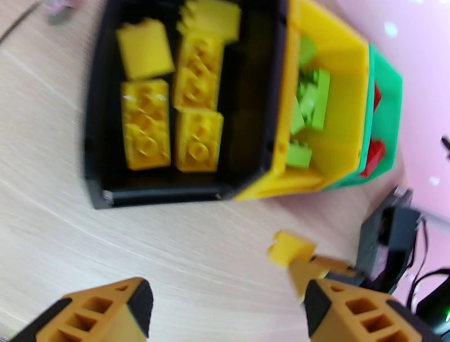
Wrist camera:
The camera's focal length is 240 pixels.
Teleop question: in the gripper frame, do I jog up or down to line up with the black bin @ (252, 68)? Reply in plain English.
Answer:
In the gripper frame, pointing straight at the black bin @ (252, 68) requires the gripper to move up.
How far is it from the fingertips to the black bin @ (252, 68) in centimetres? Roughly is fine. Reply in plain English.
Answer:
Right now, the black bin @ (252, 68) is 14 cm from the gripper tips.
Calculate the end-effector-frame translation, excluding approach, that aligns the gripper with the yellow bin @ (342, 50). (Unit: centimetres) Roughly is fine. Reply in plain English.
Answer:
The horizontal and vertical correction to target the yellow bin @ (342, 50) is 13 cm to the right and 11 cm up.
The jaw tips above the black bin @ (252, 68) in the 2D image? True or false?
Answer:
False.
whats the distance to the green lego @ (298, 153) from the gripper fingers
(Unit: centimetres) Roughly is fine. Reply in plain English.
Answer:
From the end effector fingertips to the green lego @ (298, 153) it is 17 cm.
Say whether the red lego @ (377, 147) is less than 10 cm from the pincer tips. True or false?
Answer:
False.
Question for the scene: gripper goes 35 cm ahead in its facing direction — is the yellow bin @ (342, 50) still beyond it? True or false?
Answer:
False.
